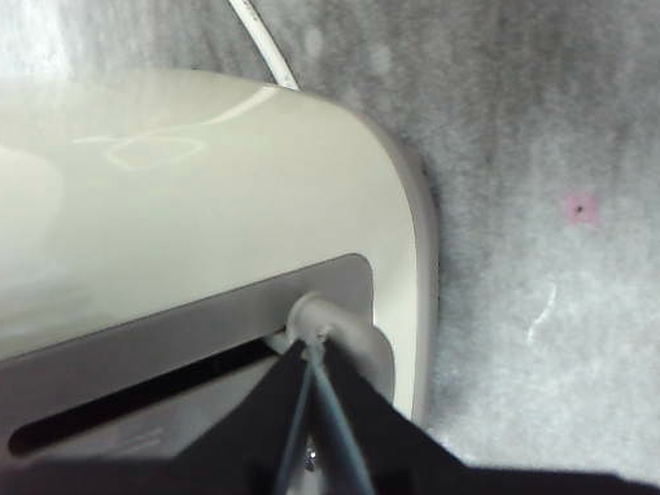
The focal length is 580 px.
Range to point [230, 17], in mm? Roughly 279 mm from the viewpoint.
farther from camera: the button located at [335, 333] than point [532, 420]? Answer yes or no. No
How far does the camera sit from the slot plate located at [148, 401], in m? The camera is 0.135 m from the slot plate located at [148, 401].
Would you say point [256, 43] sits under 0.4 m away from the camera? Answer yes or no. Yes
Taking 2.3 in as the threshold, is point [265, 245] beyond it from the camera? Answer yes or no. Yes
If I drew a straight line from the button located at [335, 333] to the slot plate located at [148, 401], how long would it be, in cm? Straight line: 4.6 cm.
